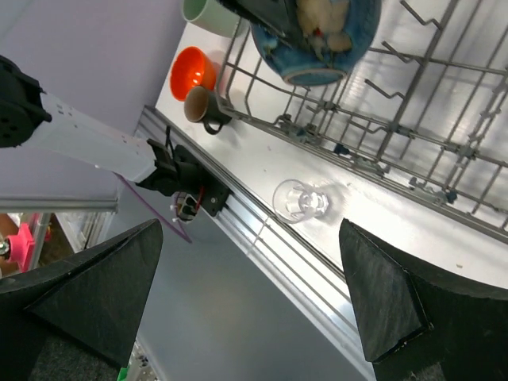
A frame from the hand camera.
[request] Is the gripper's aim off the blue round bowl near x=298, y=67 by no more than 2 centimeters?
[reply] no
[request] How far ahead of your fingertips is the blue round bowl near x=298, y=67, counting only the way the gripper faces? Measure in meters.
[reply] ~0.174 meters
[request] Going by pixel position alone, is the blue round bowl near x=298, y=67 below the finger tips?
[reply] no
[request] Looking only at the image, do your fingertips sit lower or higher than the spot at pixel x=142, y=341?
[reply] higher
